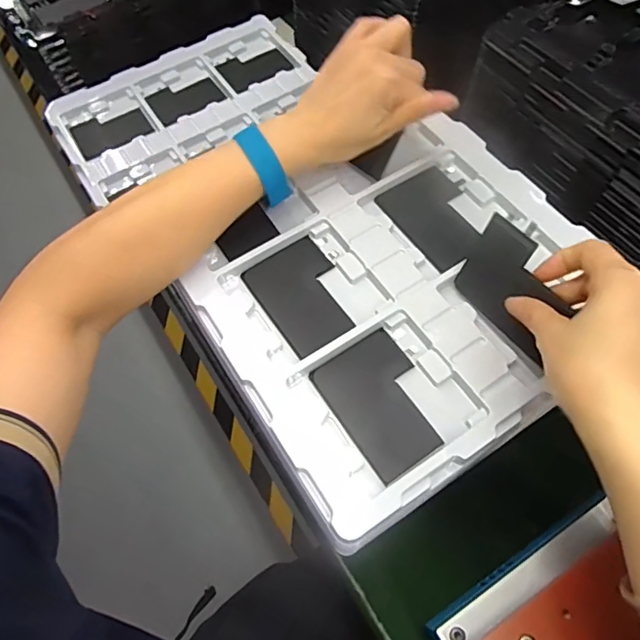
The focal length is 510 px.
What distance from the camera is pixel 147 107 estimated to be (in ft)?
2.062

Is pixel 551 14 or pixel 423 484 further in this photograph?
pixel 551 14

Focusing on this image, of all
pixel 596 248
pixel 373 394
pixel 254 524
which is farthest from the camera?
pixel 254 524

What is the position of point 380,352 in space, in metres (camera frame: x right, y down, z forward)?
(0.043, 0.023, 0.360)

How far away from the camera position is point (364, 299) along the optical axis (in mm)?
377

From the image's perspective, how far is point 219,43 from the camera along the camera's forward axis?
2.187ft

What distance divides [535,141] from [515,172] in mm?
35

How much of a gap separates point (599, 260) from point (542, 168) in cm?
17.7

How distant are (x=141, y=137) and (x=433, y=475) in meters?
0.508

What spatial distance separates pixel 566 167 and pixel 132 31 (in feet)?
1.810

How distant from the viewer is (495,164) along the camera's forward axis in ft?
1.379

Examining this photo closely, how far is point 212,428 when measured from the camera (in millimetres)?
1158

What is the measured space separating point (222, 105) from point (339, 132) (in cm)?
31.1

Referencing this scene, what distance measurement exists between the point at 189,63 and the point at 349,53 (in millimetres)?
358

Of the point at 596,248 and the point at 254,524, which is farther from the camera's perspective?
the point at 254,524

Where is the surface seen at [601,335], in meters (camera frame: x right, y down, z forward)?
(0.140, 0.008, 0.254)

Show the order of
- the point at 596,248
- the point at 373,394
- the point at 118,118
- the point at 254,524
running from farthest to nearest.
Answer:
the point at 254,524 → the point at 118,118 → the point at 373,394 → the point at 596,248

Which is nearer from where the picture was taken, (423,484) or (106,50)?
(423,484)

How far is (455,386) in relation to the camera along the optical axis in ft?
1.129

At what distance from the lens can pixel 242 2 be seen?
2.223ft

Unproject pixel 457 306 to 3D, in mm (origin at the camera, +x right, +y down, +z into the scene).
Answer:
(99, -9, 366)

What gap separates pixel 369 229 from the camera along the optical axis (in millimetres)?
399

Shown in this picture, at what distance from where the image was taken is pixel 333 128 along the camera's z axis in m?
0.371
